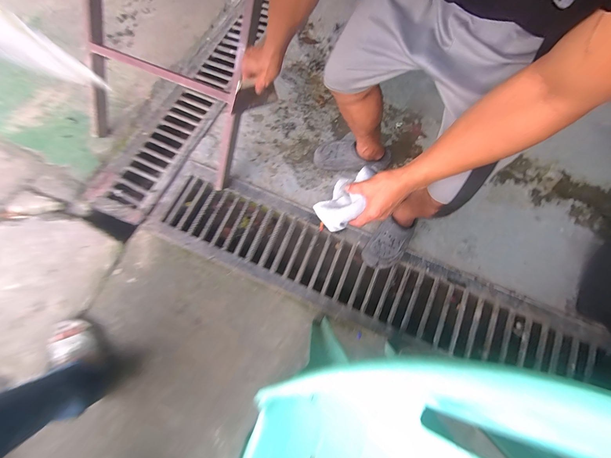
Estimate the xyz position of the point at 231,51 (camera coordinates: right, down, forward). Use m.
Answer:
(-0.358, -0.857, 1.253)

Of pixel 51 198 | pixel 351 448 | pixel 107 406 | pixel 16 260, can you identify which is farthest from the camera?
pixel 51 198

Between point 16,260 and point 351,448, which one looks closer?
point 351,448

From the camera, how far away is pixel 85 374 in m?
0.74

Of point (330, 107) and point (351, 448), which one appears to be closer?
point (351, 448)

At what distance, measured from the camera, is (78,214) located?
1042 mm

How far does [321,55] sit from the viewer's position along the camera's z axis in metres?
1.20

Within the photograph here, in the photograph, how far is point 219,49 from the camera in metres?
1.26

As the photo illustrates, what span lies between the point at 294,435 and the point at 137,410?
2.183 ft

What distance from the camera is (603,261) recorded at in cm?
83.7

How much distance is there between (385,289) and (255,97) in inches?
28.64

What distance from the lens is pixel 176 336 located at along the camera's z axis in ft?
2.83

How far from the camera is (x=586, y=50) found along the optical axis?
22.5cm

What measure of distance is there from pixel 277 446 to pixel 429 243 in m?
0.76

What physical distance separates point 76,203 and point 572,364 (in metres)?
1.84

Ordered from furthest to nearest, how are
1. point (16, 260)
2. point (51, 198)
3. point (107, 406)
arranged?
point (51, 198)
point (16, 260)
point (107, 406)

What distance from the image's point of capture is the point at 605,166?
3.330ft

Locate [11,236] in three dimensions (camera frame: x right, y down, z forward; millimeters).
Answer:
(-1112, 27, 982)

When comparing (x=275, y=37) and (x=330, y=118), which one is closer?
(x=275, y=37)

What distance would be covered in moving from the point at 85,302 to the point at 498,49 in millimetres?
1299

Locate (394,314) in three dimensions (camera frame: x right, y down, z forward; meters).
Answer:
(0.300, 0.289, 0.874)

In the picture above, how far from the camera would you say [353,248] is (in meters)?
0.93

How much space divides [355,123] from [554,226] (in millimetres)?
827
